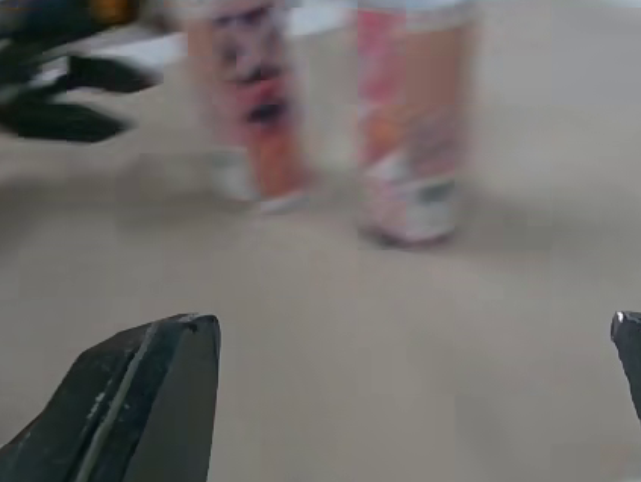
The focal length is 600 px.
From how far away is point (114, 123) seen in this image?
420 mm

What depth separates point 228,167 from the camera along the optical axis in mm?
418

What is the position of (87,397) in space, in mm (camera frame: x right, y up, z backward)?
(-26, -18, -67)

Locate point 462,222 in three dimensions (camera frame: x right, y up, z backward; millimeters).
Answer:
(93, 12, -385)

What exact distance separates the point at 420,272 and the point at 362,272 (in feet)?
0.112

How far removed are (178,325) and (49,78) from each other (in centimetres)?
39.8

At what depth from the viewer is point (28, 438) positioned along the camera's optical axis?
6.2cm

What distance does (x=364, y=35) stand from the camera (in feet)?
1.030

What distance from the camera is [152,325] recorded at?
0.082 m

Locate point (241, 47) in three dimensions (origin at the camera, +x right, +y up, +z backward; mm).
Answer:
(-45, 112, -356)

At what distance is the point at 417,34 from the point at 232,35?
11.5 cm

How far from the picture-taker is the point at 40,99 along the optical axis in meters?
0.415

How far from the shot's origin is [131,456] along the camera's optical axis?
6.1 cm

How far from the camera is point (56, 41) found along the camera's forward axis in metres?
0.416

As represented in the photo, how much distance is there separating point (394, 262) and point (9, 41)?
0.289 metres

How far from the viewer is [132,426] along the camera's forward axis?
0.063 meters
